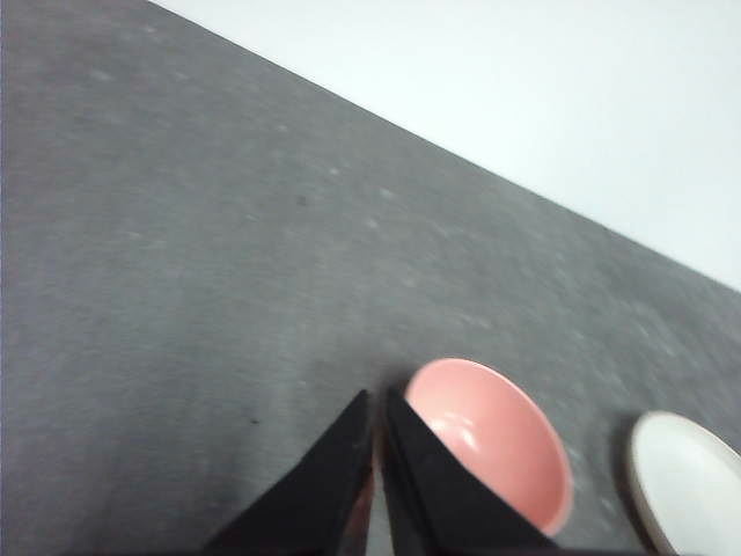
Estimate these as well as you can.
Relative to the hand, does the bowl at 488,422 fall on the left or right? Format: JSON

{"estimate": "right"}

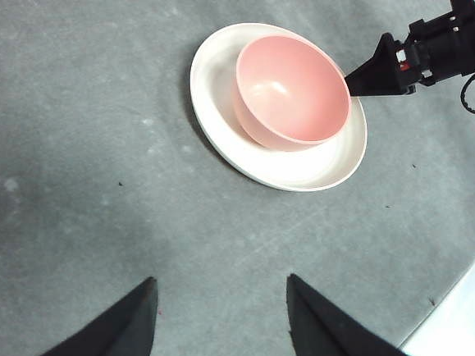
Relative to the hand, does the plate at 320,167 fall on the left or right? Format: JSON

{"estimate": "right"}

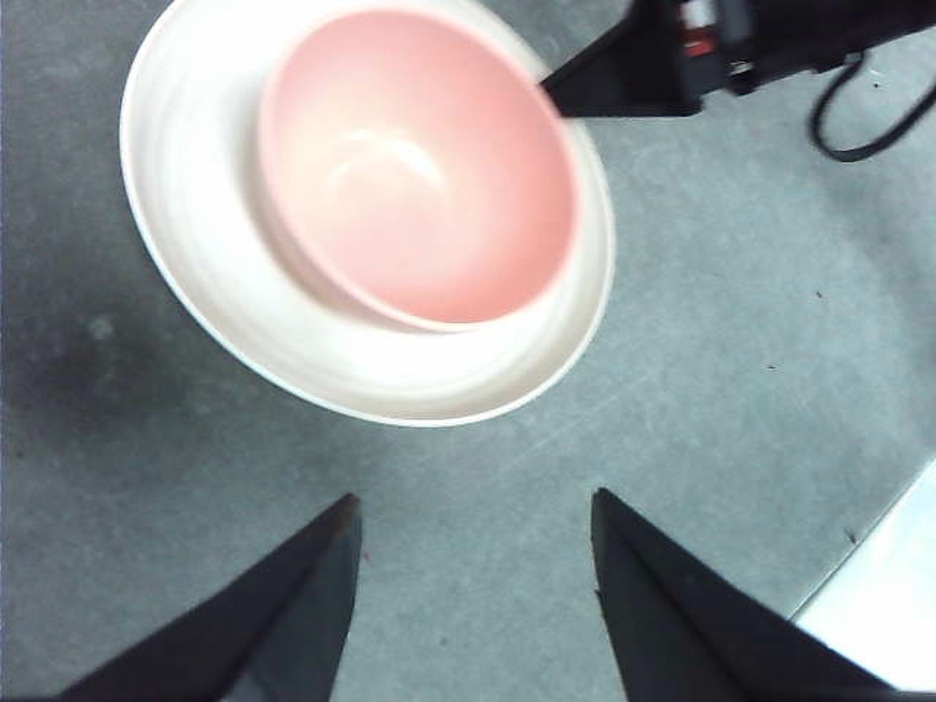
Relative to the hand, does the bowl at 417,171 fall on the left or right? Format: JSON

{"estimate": "left"}

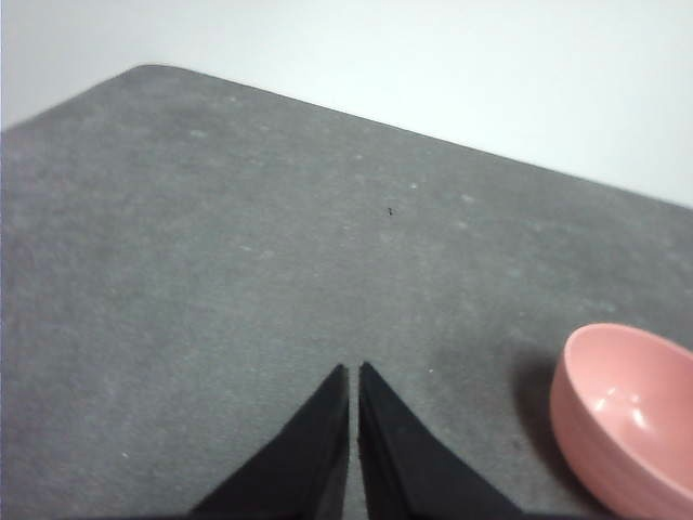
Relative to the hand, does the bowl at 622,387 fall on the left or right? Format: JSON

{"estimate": "right"}

